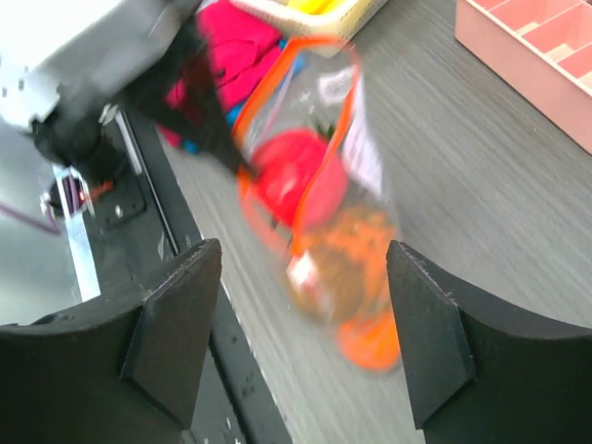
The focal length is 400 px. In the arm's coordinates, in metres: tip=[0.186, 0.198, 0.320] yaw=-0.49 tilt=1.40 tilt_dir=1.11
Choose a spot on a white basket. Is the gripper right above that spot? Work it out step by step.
White basket: pixel (313, 25)
Going straight down, the gripper lands at: (355, 369)
Error right in the picture: about -0.027 m
Error up in the picture: about 0.403 m
Picture right, in the arm's axes = (cos(yaw), sin(yaw)) = (cos(-0.49), sin(-0.49)) = (0.882, -0.471)
Picture up, in the arm's axes = (-sin(yaw), cos(yaw)) = (0.471, 0.882)
Move = error right * picture right + error up * picture up = -0.027 * (0.882, -0.471) + 0.403 * (0.471, 0.882) = (0.166, 0.368) m
Goal = tip + move = (0.186, 0.198) + (0.166, 0.368) = (0.352, 0.566) m
Length of the move = sqrt(0.166^2 + 0.368^2) = 0.404 m
Lined up (within 0.02 m)? 0.404 >= 0.02, so no
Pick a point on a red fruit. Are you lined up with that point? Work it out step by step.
Red fruit: pixel (285, 160)
Going straight down, the gripper lands at: (355, 369)
Error right in the picture: about -0.030 m
Error up in the picture: about 0.109 m
Picture right, in the arm's axes = (cos(yaw), sin(yaw)) = (cos(-0.49), sin(-0.49)) = (0.882, -0.471)
Picture up, in the arm's axes = (-sin(yaw), cos(yaw)) = (0.471, 0.882)
Move = error right * picture right + error up * picture up = -0.030 * (0.882, -0.471) + 0.109 * (0.471, 0.882) = (0.025, 0.110) m
Goal = tip + move = (0.186, 0.198) + (0.025, 0.110) = (0.211, 0.308) m
Length of the move = sqrt(0.025^2 + 0.110^2) = 0.113 m
Lined up (within 0.02 m)? 0.113 >= 0.02, so no
